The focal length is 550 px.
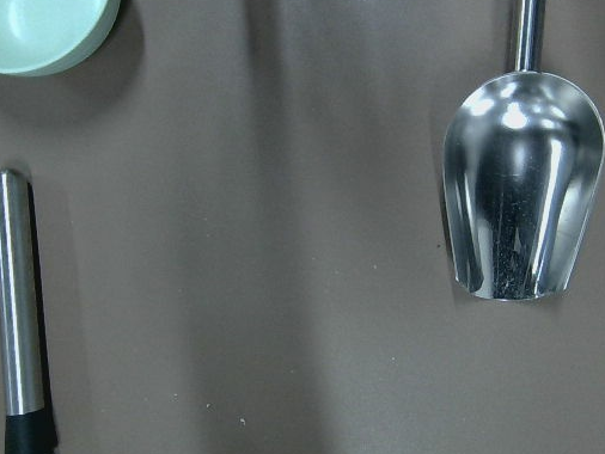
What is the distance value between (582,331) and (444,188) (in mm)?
133

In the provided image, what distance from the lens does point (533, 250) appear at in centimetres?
34.8

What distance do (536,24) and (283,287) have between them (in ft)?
0.765

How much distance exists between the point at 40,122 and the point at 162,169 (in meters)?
0.101

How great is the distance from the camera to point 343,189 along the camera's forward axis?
38.6 centimetres

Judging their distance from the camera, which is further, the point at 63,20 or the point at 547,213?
the point at 63,20

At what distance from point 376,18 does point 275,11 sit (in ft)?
0.238

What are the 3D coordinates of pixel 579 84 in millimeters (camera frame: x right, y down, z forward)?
(188, -97, 373)

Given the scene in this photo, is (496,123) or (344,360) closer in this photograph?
(496,123)

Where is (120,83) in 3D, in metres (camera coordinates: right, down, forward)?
(-0.135, -0.106, 0.405)

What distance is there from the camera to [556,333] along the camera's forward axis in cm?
36.8

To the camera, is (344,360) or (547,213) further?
(344,360)

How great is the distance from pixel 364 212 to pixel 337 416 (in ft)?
0.463

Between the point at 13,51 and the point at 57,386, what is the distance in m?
0.244

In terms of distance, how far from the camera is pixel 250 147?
15.50 inches

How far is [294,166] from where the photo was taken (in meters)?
0.390

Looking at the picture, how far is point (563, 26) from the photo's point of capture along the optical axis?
37.4 cm

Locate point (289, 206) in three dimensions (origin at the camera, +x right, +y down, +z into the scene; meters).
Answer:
(-0.009, -0.015, 0.390)

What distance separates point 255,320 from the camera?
0.390 meters

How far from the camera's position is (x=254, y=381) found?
0.388 meters

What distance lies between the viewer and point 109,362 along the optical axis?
39.9cm

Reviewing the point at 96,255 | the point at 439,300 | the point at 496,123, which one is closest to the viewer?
the point at 496,123

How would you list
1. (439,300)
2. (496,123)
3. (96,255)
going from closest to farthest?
1. (496,123)
2. (439,300)
3. (96,255)
